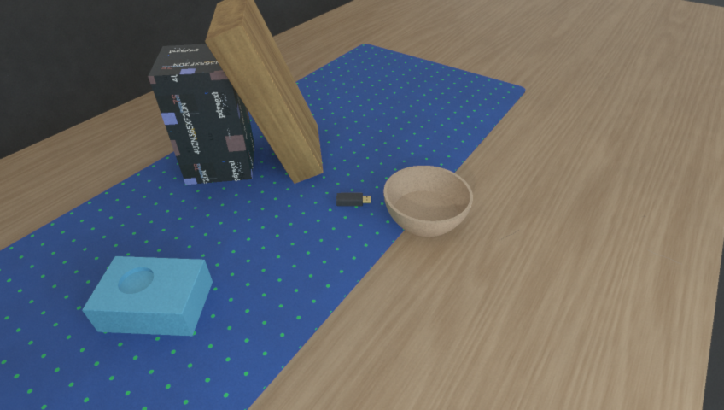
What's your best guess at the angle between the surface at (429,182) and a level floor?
67°
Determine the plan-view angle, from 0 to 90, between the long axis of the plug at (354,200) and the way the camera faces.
90°
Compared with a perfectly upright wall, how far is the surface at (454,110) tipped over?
90°
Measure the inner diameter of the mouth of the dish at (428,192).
7cm
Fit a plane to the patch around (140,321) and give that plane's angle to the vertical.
0°
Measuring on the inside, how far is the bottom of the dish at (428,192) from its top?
2cm
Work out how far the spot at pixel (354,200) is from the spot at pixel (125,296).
18cm
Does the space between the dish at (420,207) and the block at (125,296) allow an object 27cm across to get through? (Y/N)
N
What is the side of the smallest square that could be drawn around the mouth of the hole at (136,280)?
2cm
